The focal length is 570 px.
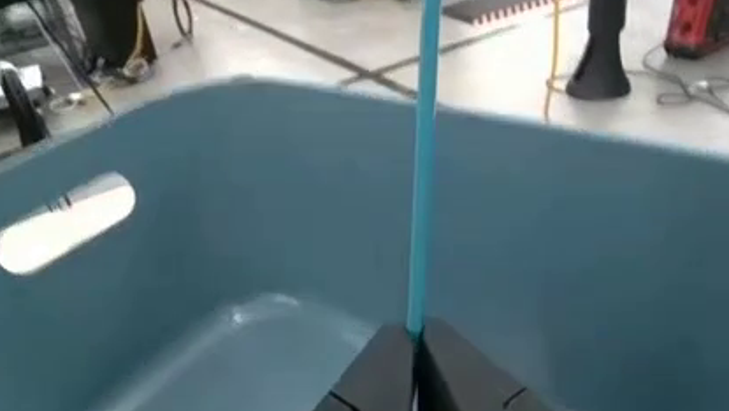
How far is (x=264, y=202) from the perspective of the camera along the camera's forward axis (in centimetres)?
28.7

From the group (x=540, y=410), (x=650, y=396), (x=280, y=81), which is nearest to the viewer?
(x=540, y=410)

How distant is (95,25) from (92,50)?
0.561 feet

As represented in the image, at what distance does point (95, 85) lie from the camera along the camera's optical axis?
3.025 m

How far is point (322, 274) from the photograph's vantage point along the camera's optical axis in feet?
0.937

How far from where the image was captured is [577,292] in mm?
201

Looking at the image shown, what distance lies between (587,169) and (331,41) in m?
3.228

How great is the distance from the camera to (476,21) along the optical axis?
3270mm

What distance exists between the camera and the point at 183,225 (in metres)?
0.277

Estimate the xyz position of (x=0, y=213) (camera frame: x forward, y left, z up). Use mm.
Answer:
(205, 135, -3)

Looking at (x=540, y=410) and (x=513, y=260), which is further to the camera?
(x=513, y=260)

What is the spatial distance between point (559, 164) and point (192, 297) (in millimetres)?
188

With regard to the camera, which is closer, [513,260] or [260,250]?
[513,260]

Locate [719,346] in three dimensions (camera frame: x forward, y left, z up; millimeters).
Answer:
(171, -107, -43)

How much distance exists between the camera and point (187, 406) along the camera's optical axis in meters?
0.250

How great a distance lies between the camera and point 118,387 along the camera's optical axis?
253 millimetres

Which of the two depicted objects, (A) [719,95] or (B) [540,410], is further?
(A) [719,95]

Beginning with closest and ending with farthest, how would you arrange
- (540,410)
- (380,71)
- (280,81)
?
(540,410)
(280,81)
(380,71)

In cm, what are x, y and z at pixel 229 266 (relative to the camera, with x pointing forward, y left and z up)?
(30.0, 7.2, -3.3)

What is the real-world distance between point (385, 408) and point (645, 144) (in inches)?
5.35

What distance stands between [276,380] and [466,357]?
189 mm

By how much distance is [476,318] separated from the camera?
23.8cm

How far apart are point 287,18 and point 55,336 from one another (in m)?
3.763
